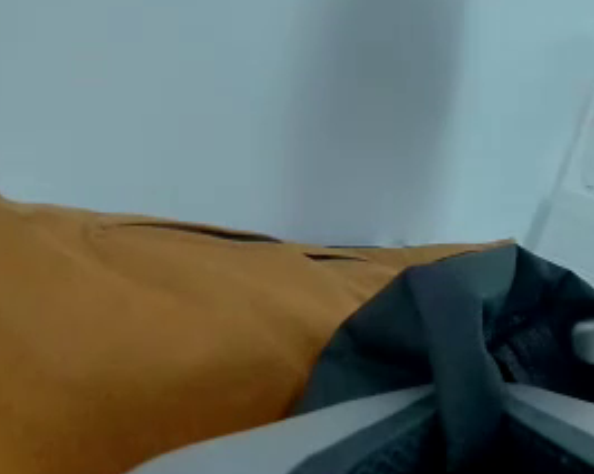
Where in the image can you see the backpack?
(472, 367)

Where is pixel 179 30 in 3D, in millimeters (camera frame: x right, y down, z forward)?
(-102, -153, 257)

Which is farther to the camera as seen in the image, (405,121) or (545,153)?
(545,153)

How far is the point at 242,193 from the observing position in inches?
13.69

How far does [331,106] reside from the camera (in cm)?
34.9

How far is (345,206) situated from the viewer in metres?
0.416

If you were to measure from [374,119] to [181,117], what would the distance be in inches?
8.09

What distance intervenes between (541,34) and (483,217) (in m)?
0.390

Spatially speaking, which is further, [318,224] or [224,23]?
[318,224]

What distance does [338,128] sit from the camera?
36.5cm

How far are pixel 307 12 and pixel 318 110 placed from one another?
0.315ft

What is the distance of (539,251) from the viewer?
71.3 cm

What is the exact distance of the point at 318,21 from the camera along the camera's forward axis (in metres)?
0.299

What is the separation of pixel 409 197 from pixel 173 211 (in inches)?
11.89

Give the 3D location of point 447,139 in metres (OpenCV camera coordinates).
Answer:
(0.211, -0.146, 0.450)

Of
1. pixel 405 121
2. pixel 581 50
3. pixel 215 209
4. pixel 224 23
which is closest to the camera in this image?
pixel 224 23

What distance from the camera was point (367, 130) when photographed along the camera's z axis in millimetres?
383

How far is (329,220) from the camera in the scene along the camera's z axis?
16.24 inches
